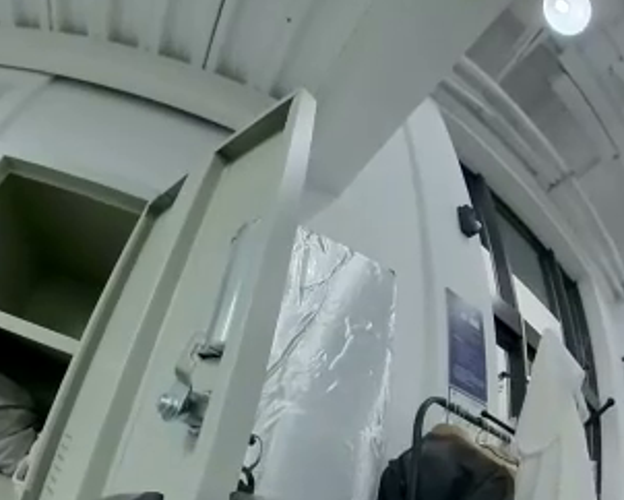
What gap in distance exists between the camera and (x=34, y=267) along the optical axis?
51.1 cm

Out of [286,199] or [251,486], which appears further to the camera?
[251,486]

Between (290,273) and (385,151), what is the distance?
1554 mm

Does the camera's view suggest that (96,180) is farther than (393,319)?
No

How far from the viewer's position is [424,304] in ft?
4.439

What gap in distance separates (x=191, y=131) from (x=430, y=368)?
1283 millimetres

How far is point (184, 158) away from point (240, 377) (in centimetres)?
113.3

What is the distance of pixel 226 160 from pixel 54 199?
28.6 cm

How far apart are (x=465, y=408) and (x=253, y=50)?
1616 mm

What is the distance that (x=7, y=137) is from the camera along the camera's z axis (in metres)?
0.784

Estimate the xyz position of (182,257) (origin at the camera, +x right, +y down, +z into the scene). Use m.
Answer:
(-0.103, 0.003, 0.244)

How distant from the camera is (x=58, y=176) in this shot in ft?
1.147

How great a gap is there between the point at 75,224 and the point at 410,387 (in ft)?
3.658

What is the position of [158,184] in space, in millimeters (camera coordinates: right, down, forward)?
(-484, -236, 972)

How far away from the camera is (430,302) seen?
4.540ft

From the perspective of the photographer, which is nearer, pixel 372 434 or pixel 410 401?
pixel 372 434

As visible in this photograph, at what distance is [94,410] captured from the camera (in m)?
0.194

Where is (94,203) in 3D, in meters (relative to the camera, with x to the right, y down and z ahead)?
(-0.298, -0.083, 0.385)

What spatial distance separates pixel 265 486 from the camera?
0.331m

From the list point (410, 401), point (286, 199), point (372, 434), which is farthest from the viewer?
point (410, 401)

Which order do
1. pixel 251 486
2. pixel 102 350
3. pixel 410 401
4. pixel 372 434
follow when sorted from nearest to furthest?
pixel 102 350, pixel 251 486, pixel 372 434, pixel 410 401

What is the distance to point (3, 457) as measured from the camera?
221mm

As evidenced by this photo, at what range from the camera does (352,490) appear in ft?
1.295
